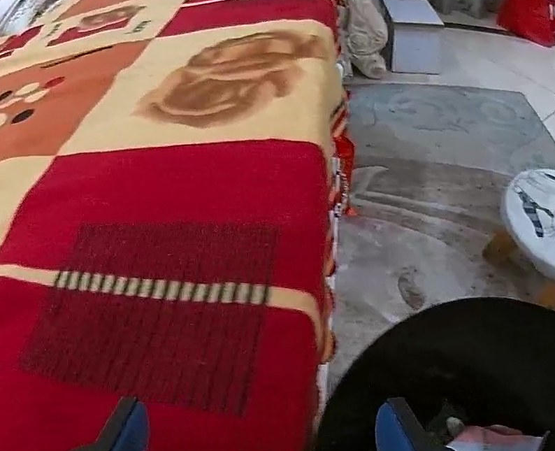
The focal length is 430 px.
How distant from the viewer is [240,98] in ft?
1.211

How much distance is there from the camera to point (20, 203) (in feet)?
1.028

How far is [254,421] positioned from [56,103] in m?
0.425

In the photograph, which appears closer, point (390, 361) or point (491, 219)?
point (390, 361)

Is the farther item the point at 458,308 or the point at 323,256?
the point at 323,256

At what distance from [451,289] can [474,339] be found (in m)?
0.572

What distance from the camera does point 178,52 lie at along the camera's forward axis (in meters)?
0.470

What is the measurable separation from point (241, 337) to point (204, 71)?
0.306m

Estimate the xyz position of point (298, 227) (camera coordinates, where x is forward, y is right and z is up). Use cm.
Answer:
(25.8, 1.2, -0.1)

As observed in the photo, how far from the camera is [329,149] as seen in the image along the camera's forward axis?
1.100 ft

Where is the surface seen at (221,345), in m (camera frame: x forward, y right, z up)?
(0.206, -0.027, -0.059)

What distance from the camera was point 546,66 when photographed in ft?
4.656

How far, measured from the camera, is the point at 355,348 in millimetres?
712

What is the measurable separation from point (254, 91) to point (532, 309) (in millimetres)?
284

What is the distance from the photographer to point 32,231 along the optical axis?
0.286m

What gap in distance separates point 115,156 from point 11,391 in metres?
0.204

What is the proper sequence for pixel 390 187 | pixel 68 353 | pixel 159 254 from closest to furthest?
pixel 68 353 → pixel 159 254 → pixel 390 187

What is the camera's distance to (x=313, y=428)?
0.606ft

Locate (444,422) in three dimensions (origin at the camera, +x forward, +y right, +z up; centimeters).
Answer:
(28.9, 13.2, -14.6)

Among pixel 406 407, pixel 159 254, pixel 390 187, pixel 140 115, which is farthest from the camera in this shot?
pixel 390 187

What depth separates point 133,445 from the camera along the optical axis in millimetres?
94

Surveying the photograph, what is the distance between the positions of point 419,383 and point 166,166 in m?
0.239

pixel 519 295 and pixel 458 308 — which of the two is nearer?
pixel 458 308
